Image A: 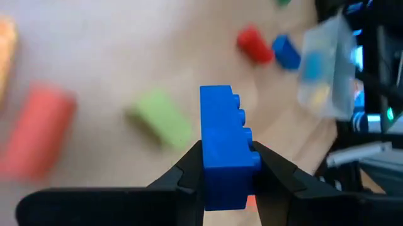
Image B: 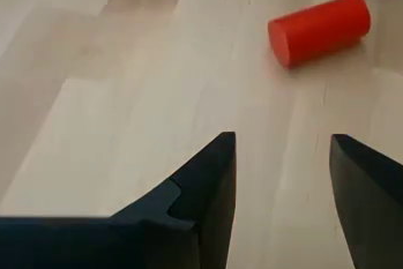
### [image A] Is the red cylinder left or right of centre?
Left.

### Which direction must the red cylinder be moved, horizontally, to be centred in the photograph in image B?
Left.

